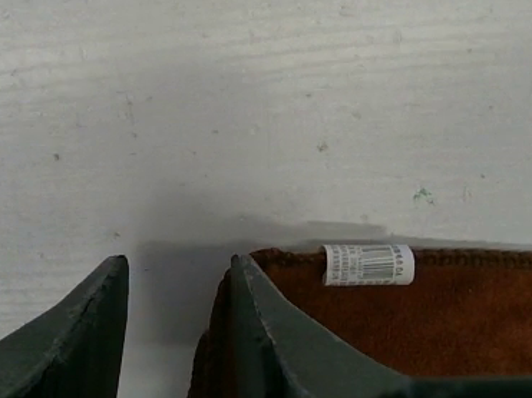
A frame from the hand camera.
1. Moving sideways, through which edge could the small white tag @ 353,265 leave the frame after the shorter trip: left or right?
Right.
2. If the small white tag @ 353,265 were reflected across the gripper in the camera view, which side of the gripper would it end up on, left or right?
Left.
